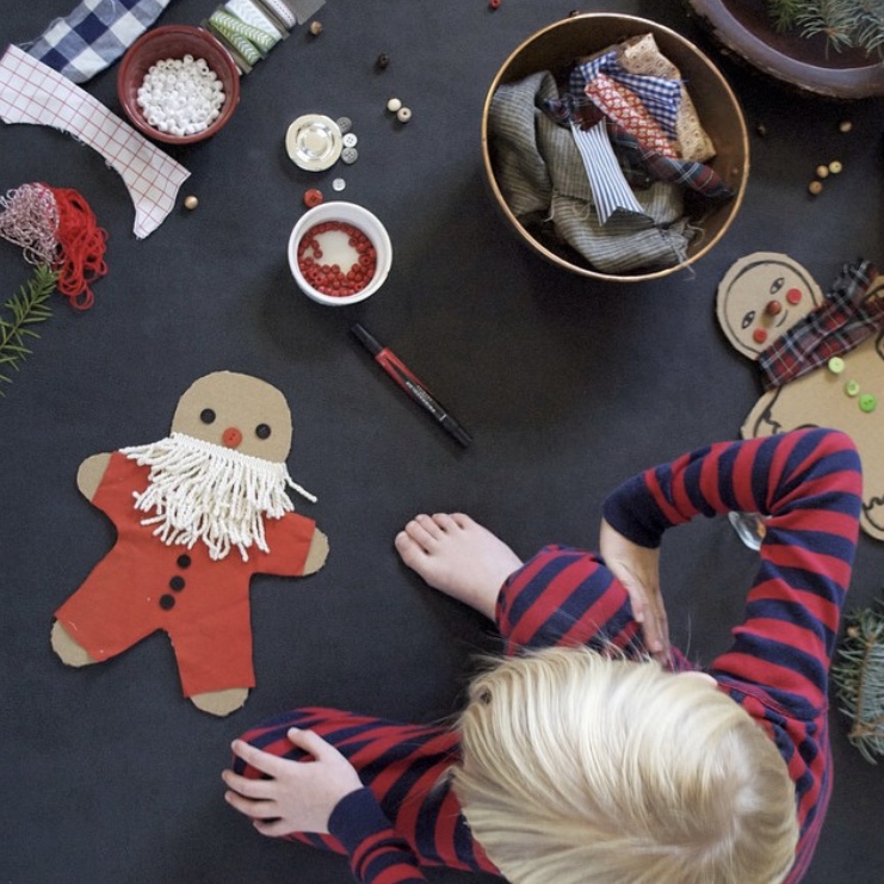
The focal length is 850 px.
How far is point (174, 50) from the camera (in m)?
0.958
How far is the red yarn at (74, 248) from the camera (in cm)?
97.9
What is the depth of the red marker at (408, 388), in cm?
101.8
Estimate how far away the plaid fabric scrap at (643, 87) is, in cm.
95.8
